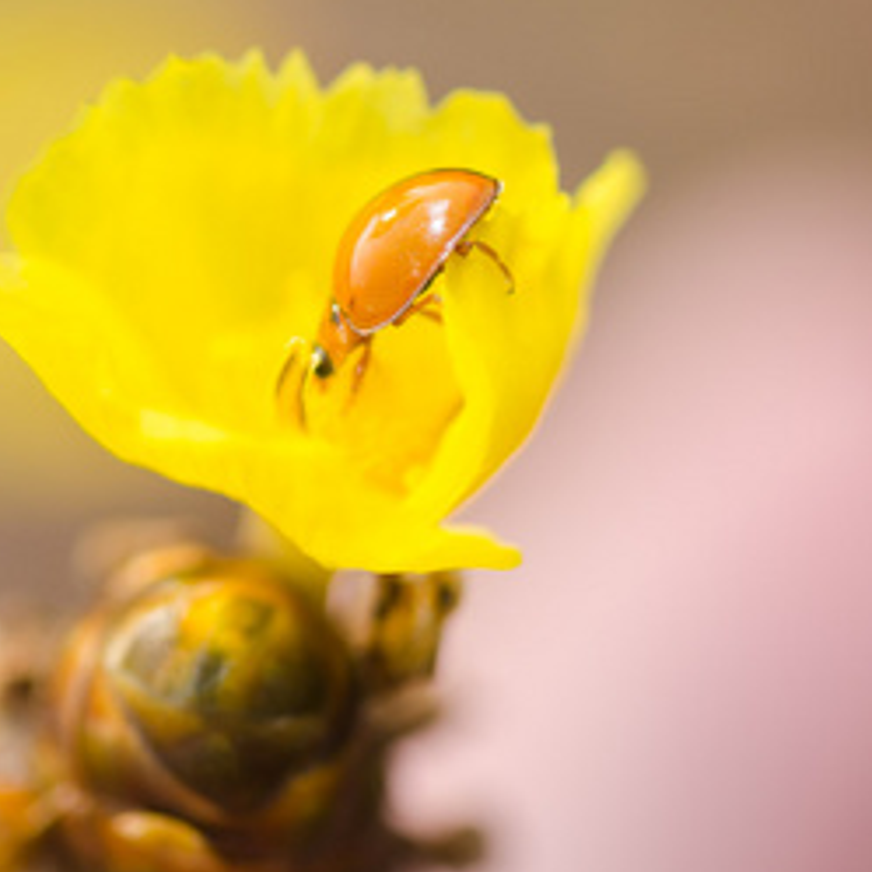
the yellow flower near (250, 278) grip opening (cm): 1.2
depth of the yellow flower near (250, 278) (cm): 6.6
